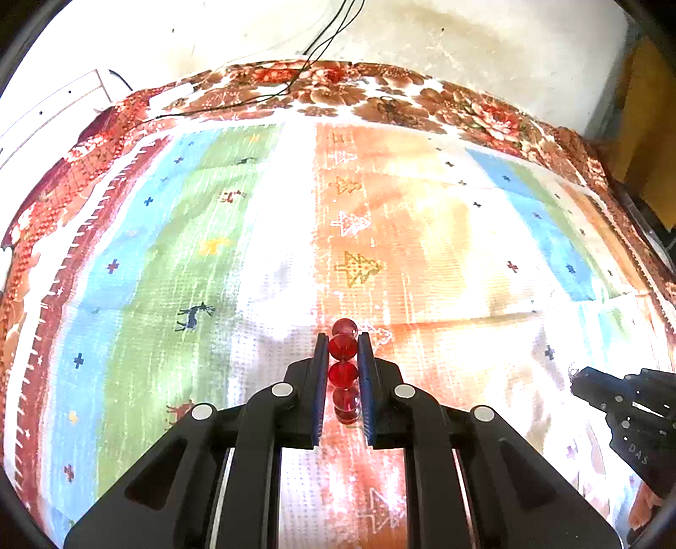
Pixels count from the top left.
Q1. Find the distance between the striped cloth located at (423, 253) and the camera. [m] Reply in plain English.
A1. Approximately 0.262 metres.

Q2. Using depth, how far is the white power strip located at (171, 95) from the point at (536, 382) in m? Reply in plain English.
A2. Roughly 0.986 metres in a straight line.

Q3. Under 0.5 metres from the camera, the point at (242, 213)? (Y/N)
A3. Y

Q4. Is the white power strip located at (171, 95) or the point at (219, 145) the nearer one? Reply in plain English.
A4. The point at (219, 145), by the look of it.

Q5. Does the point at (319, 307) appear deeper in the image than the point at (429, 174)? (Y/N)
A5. N

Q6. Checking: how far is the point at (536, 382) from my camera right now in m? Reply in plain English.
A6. Close to 0.183 metres.

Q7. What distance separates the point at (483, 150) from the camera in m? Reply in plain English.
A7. It's about 0.493 metres away.

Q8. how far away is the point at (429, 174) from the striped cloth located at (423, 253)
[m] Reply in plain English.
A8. About 0.178 metres, straight-line.

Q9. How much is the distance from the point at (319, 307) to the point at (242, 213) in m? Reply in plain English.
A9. They're about 0.146 metres apart.

